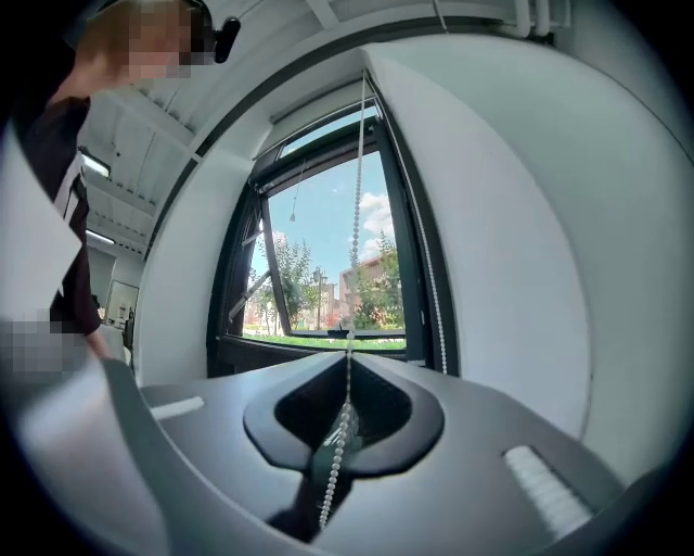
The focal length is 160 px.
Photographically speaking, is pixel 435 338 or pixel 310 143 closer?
pixel 435 338

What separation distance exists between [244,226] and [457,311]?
0.835 m

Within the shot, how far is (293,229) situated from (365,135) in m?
0.511

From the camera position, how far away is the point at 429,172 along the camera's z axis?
0.302 meters

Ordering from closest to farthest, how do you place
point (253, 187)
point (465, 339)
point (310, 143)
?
point (465, 339) < point (310, 143) < point (253, 187)

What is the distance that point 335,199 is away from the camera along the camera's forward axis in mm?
657

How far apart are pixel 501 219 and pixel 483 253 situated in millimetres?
80

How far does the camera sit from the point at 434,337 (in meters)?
0.242

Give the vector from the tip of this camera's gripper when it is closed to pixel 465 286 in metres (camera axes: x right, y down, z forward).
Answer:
(0.191, -0.036, 0.130)

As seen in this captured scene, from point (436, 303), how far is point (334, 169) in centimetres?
67.8

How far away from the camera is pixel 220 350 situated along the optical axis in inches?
18.75

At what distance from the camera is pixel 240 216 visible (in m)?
0.641

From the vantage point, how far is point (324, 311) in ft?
2.345

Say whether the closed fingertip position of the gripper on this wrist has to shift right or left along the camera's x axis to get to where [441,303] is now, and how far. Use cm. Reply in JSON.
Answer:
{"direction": "right", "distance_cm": 15.0}

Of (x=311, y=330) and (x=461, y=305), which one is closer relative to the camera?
(x=461, y=305)

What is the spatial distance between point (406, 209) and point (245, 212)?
711 mm

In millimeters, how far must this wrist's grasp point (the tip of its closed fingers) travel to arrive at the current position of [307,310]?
678

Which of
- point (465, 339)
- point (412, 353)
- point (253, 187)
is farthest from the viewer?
point (253, 187)

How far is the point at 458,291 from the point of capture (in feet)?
0.788

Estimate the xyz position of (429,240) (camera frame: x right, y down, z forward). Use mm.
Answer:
(137, -62, 272)

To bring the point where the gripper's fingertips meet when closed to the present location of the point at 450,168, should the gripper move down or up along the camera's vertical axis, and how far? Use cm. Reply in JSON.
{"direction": "up", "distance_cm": 28.4}

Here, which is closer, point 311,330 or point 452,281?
point 452,281

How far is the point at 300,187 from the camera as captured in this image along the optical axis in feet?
2.325

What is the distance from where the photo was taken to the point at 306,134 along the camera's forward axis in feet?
2.011

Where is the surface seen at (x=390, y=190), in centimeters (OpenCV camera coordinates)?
(9.6, -21.4, 38.1)

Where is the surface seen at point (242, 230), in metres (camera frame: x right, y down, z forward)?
(-0.496, -0.202, 0.644)

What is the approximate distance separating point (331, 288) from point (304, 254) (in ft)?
0.660
